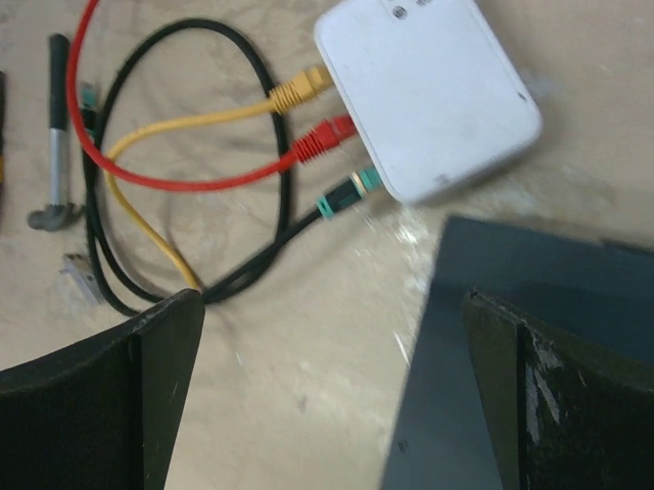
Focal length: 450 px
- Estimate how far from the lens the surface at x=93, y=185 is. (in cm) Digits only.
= 35.7
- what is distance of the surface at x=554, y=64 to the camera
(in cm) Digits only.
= 19.0
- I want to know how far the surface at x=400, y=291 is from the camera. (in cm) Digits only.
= 22.9
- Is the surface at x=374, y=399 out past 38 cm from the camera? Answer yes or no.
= no
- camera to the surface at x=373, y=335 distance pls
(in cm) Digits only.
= 23.7
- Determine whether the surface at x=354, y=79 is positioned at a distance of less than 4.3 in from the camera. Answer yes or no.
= no
